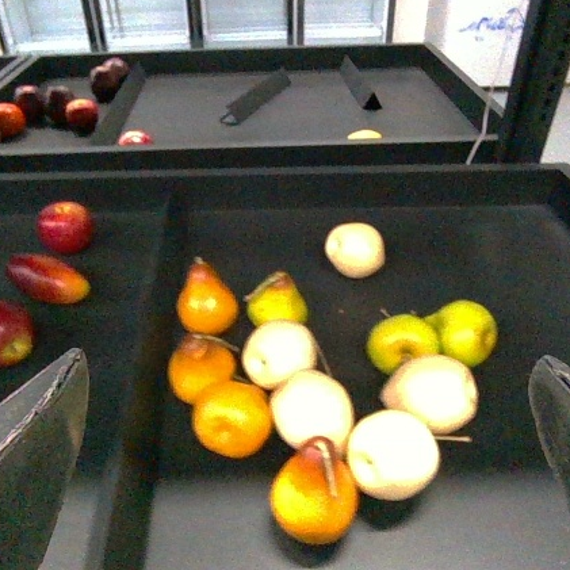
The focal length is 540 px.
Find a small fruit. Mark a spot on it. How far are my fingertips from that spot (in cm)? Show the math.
Where the fingertips would meet: pixel (306, 372), depth ≈ 10.0 cm
Small fruit: pixel (42, 278), depth ≈ 72.9 cm
Ahead = object depth - fingertip depth = 72.9 - 10.0 = 62.9 cm
Right of the fingertips ≈ -30.9 cm
Down from the fingertips ≈ 1.4 cm
Distance = sqrt(ahead^2 + right^2 + down^2) = sqrt(62.9^2 + (-30.9)^2 + 1.4^2) = 70.1 cm
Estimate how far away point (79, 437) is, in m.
0.09
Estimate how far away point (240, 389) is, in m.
0.55
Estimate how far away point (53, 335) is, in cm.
69.7
